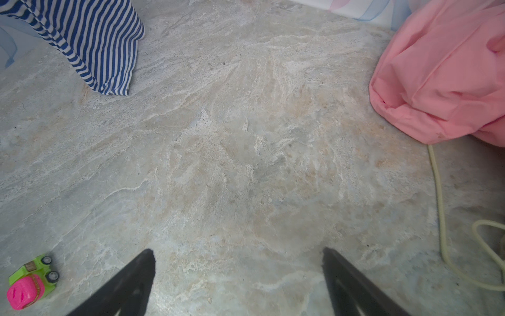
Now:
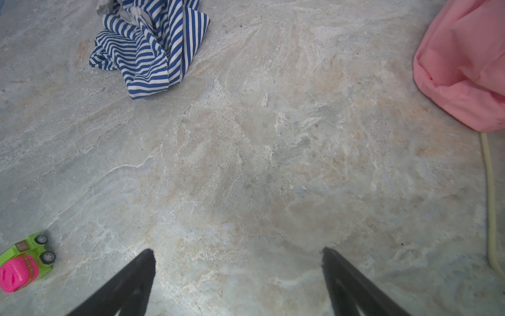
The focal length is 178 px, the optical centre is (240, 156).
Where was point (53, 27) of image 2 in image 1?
[61, 70]
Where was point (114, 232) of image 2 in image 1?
[113, 250]
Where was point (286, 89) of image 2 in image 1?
[264, 115]
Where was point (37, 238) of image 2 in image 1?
[43, 259]
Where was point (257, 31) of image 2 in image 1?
[238, 67]
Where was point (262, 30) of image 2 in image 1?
[242, 66]
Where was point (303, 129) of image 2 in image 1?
[279, 149]
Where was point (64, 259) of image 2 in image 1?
[67, 278]
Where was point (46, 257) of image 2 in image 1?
[51, 276]
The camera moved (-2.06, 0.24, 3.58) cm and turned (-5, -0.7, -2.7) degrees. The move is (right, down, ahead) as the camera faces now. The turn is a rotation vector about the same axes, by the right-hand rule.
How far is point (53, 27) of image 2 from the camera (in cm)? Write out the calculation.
In image 1: (61, 70)
Lens distortion: small, but non-square pixels can throw off triangulation
Estimated depth ~ 31.6 cm
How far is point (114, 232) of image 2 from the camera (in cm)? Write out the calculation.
In image 1: (113, 250)
Lens distortion: small, but non-square pixels can throw off triangulation
Estimated depth ~ 21.8 cm
